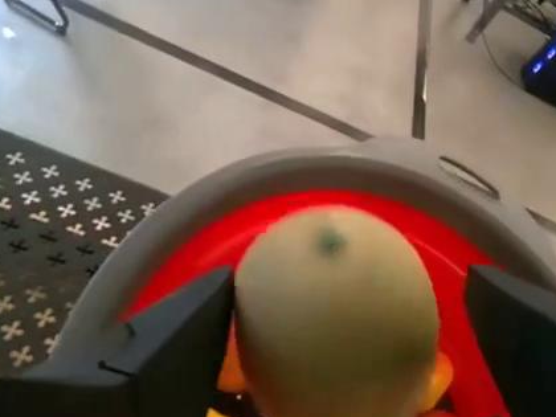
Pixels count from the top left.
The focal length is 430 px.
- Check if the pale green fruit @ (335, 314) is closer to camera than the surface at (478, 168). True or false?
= true
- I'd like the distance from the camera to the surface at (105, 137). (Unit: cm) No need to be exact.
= 145
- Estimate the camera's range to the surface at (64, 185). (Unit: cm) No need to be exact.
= 21
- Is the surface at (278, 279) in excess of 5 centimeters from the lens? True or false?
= true
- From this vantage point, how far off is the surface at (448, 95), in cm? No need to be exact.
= 243
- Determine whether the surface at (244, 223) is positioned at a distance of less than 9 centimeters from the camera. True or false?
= false
